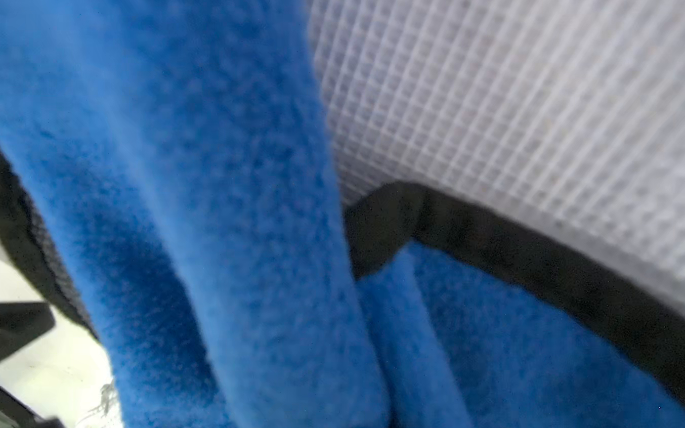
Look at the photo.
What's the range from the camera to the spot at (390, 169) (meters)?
Around 0.069m.
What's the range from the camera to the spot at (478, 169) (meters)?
Around 0.062m.
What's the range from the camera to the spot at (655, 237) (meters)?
Around 0.057m.
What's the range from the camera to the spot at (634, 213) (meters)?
Around 0.056m.
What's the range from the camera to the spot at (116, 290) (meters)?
Around 0.080m.
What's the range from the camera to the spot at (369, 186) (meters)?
Around 0.072m.
